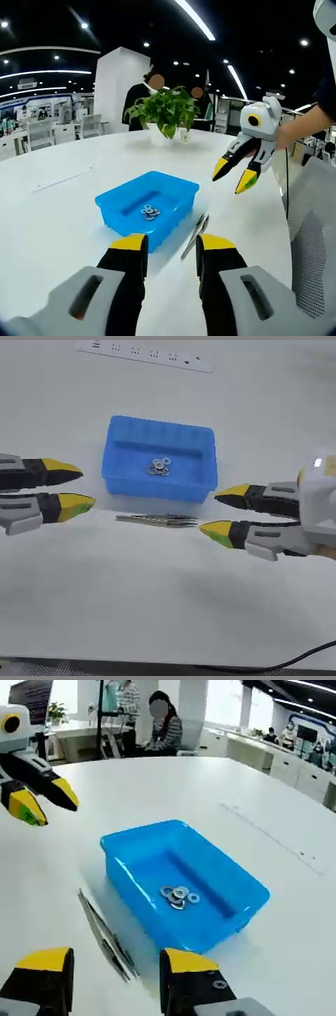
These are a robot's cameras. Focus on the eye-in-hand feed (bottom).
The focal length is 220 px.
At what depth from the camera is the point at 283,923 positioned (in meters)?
0.252

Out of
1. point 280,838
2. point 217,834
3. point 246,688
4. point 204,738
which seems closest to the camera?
point 217,834

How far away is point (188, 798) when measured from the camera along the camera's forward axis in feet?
1.730

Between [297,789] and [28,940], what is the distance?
8.799ft

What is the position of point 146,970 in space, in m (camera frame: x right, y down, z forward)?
(-0.015, 0.111, 0.180)

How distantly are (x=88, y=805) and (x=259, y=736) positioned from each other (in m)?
5.721

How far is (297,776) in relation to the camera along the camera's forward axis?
6.915 ft

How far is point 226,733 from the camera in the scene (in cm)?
296.6

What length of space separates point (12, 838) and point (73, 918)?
8.07 inches

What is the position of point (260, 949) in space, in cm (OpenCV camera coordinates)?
(11.0, 11.0, 21.6)

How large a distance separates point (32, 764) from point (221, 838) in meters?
0.326

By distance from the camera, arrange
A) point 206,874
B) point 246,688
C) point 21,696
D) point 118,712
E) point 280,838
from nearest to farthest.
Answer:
1. point 206,874
2. point 280,838
3. point 21,696
4. point 118,712
5. point 246,688

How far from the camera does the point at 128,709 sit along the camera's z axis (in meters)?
1.736

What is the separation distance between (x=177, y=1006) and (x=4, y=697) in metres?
4.609

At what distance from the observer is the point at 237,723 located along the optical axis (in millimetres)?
5197

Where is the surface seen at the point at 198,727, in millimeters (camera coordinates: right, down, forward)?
(423, -1381, 2303)

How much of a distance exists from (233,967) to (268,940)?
2.40 inches

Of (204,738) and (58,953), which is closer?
(58,953)

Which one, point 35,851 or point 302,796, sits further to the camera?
point 302,796

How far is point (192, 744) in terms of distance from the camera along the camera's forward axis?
7.796 ft

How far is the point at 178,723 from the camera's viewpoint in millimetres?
1975

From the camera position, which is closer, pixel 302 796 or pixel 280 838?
pixel 280 838

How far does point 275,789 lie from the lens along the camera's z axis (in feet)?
2.561
